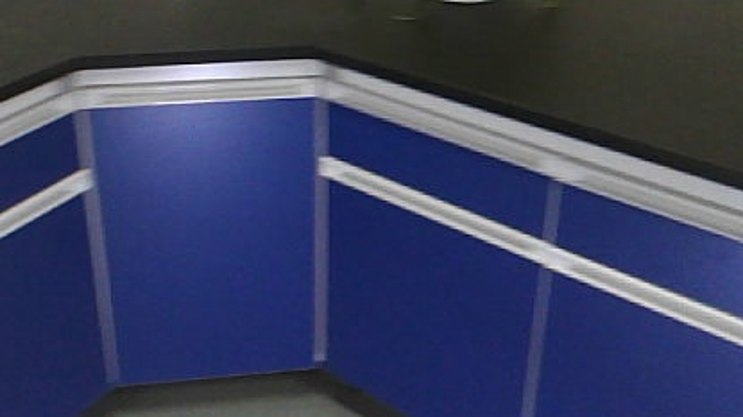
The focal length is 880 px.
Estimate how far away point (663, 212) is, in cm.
113.8
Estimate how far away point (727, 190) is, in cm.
105.9
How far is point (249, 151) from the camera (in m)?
1.463
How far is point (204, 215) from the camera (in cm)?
149.5
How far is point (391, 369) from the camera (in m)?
1.541
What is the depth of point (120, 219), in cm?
147.4
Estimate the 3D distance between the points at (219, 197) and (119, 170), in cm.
17.4
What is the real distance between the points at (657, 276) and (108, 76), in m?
0.841
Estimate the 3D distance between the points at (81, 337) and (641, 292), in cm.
92.4
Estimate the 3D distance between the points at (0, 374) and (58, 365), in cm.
12.5
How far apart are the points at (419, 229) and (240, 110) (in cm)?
34.4
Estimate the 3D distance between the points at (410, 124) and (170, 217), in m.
0.447
